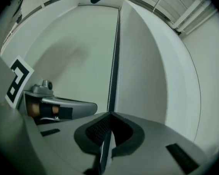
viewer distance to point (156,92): 0.06 m
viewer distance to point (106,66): 0.26 m
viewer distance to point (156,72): 0.06 m
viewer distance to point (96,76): 0.25 m
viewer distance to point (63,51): 0.23 m
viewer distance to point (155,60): 0.06 m
